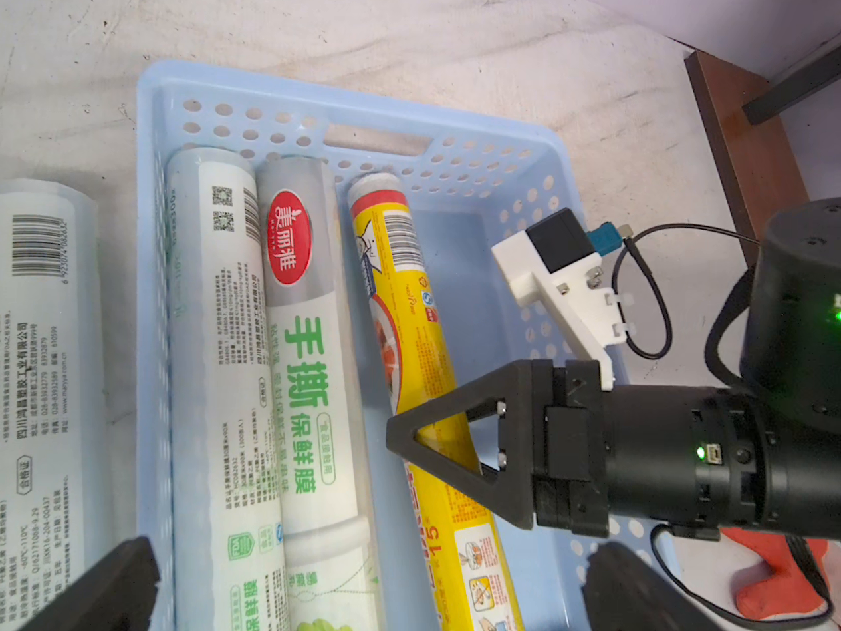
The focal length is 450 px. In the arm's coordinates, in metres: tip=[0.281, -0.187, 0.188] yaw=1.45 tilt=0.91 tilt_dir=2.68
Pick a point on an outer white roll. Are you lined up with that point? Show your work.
Outer white roll: pixel (39, 512)
Spot straight below the gripper: (271, 533)
Error right in the picture ≈ -0.089 m
Error up in the picture ≈ 0.008 m
Picture right, in the arm's axes = (cos(yaw), sin(yaw)) = (cos(1.45), sin(1.45)) = (0.121, 0.993)
Picture up, in the arm's axes = (-sin(yaw), cos(yaw)) = (-0.993, 0.121)
Move = error right × picture right + error up × picture up = -0.089 × (0.121, 0.993) + 0.008 × (-0.993, 0.121) = (-0.019, -0.087) m
Goal = tip + move = (0.281, -0.187) + (-0.019, -0.087) = (0.262, -0.274) m
Distance to move = √((-0.019)² + (-0.087)²) = 0.089 m
Lined up (within 0.02 m)? 0.089 ≥ 0.02, so no
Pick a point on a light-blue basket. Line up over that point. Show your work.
Light-blue basket: pixel (482, 171)
Spot straight below the gripper: (271, 533)
Error right in the picture ≈ 0.121 m
Error up in the picture ≈ 0.206 m
Picture right, in the arm's axes = (cos(yaw), sin(yaw)) = (cos(1.45), sin(1.45)) = (0.121, 0.993)
Picture up, in the arm's axes = (-sin(yaw), cos(yaw)) = (-0.993, 0.121)
Move = error right × picture right + error up × picture up = 0.121 × (0.121, 0.993) + 0.206 × (-0.993, 0.121) = (-0.190, 0.145) m
Goal = tip + move = (0.281, -0.187) + (-0.190, 0.145) = (0.091, -0.042) m
Distance to move = √((-0.190)² + 0.145²) = 0.239 m
Lined up already (within 0.02 m)? 0.239 ≥ 0.02, so no
